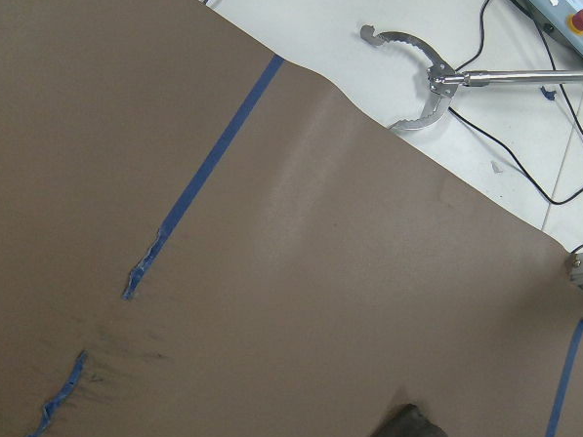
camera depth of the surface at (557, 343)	44 centimetres.
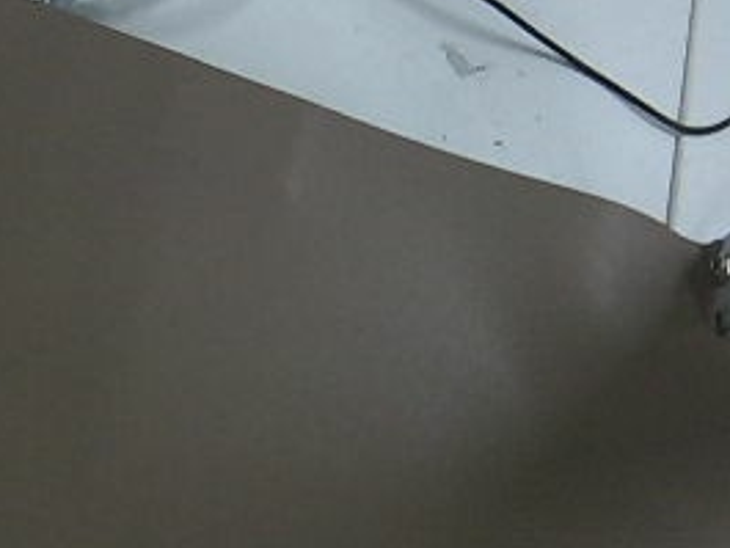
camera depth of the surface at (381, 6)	54 centimetres.
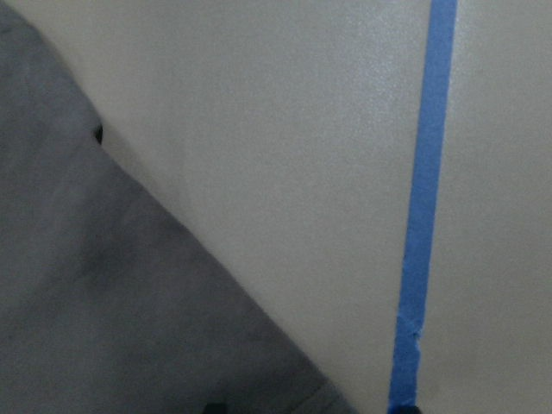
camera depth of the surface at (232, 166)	16 centimetres.
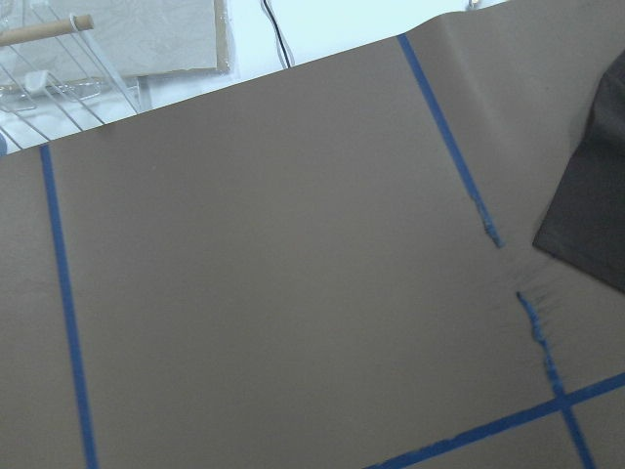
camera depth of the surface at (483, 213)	45 centimetres.
